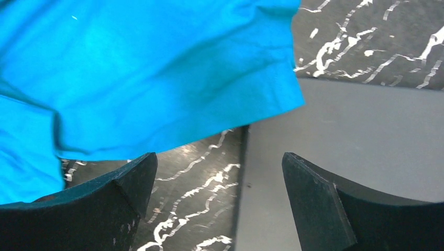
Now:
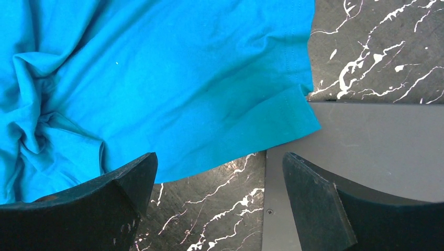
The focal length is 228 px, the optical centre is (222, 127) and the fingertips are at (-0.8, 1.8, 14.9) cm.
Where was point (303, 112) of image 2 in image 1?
[290, 87]
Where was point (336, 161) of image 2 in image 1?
[314, 136]
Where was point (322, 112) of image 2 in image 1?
[305, 89]
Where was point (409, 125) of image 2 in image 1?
[378, 105]
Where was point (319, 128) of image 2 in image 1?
[303, 103]
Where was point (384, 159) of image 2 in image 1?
[355, 135]
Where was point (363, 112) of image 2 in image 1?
[340, 90]
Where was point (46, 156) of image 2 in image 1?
out of view
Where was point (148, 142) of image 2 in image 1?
[114, 114]
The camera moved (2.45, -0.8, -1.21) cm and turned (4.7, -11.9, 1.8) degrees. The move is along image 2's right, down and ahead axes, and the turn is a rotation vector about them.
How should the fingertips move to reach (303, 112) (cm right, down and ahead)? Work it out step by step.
Match in image 1: (290, 87)
Lens distortion: small
Without the rotation = (290, 87) rotated by (-4.7, 11.9, -1.8) degrees = (343, 100)
Parallax in x = 343 - 303 = 40 px
Pixels from centre = 343 - 222 = 121 px
Depth = (focal length * move right - pixels from centre * move ahead) / parallax = (228 * 2.45 - 121 * (-1.21)) / 40 = (558.6 - (-146.41)) / 40 = 705.01 / 40 = 17.6 cm
Right of the camera = (x - centre x) * depth / focal length = (303 - 222) * 17.6 / 228 = 6.3 cm
Down from the camera = (y - centre y) * depth / focal length = (112 - 127) * 17.6 / 228 = -1.2 cm
Offset = (right, down, depth) - fingertips = (6.3, -1.2, 17.6) - (-0.8, 1.8, 14.9) = (7.1, -3.0, 2.7) cm
Would the fingertips close on that exact spot? no
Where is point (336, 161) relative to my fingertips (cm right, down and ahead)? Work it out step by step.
Match in image 1: (314, 136)
Lens distortion: small
Without the rotation = (314, 136) rotated by (-4.7, 11.9, -1.8) degrees = (377, 153)
Parallax in x = 377 - 336 = 41 px
Pixels from centre = 377 - 222 = 155 px
Depth = (focal length * move right - pixels from centre * move ahead) / parallax = (228 * 2.45 - 155 * (-1.21)) / 41 = (558.6 - (-187.55)) / 41 = 746.15 / 41 = 18.2 cm
Right of the camera = (x - centre x) * depth / focal length = (336 - 222) * 18.2 / 228 = 9.1 cm
Down from the camera = (y - centre y) * depth / focal length = (161 - 127) * 18.2 / 228 = 2.7 cm
Offset = (right, down, depth) - fingertips = (9.1, 2.7, 18.2) - (-0.8, 1.8, 14.9) = (9.9, 0.9, 3.3) cm
Would the fingertips close on that exact spot? no
